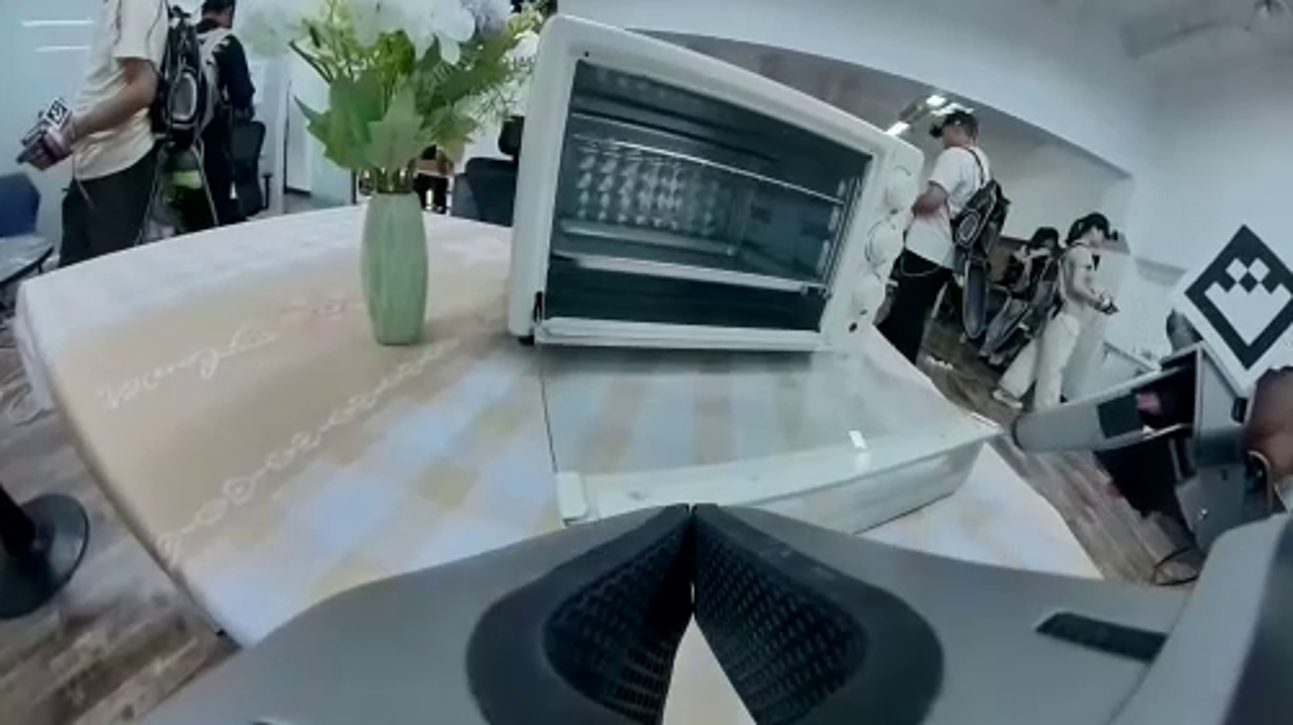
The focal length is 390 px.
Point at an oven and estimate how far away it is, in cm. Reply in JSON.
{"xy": [700, 189], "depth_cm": 34.8}
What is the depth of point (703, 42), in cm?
336.6
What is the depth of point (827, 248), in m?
0.44
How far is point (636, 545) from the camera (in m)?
0.08
